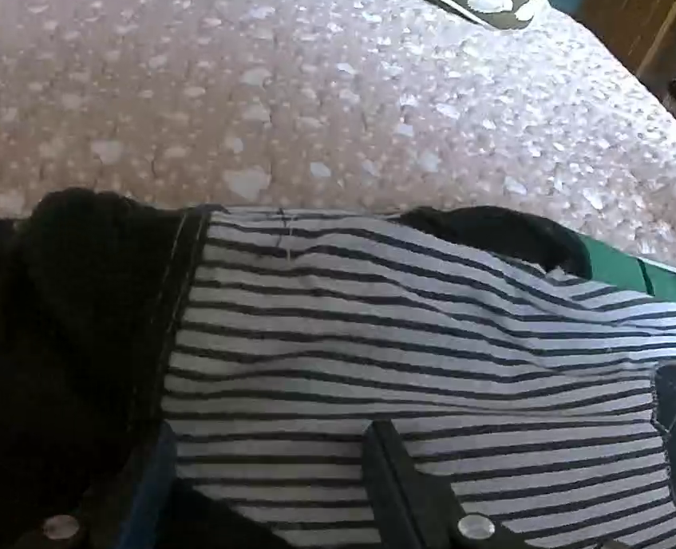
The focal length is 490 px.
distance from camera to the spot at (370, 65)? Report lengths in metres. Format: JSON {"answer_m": 0.281}
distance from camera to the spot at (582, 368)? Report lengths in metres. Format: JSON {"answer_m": 0.158}
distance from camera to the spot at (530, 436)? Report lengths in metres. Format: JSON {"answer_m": 0.133}
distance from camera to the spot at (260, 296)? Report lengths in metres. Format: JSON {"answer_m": 0.131}
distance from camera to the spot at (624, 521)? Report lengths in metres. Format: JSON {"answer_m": 0.124}
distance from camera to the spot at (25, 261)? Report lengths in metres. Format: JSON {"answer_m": 0.108}
